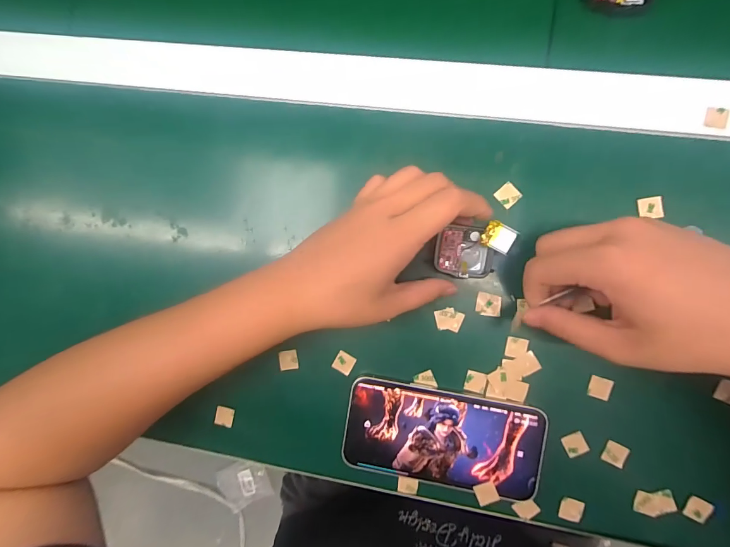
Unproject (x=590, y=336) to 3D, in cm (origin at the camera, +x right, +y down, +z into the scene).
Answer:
(13.4, 3.7, 21.6)

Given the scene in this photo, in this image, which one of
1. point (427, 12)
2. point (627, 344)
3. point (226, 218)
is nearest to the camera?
point (627, 344)

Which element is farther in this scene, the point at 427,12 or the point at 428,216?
the point at 427,12

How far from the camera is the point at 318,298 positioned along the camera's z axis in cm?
23.2

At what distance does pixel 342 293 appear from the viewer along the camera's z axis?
0.756 feet

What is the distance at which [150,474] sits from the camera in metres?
1.112

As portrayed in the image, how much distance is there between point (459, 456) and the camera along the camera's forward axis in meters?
0.274

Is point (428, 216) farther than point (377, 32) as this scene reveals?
No

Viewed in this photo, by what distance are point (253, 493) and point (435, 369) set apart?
1.105 meters

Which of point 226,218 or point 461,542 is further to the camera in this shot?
point 226,218

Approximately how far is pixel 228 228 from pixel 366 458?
60.8cm

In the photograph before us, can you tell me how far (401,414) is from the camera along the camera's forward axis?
0.277 metres

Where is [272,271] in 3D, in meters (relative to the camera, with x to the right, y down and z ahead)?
(-0.063, -0.001, 0.245)

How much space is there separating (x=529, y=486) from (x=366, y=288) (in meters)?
0.194

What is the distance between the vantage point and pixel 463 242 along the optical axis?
0.271 metres

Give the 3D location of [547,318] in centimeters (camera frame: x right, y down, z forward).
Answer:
(11.8, 2.9, 23.4)

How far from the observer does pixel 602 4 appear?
26.6cm

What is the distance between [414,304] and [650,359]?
0.447 feet

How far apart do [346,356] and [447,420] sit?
0.091 meters

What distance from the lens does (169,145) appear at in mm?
620

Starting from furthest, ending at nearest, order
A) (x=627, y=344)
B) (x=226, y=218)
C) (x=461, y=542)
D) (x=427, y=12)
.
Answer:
1. (x=226, y=218)
2. (x=427, y=12)
3. (x=461, y=542)
4. (x=627, y=344)

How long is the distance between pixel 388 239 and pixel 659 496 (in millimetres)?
274

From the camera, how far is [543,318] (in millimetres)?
237
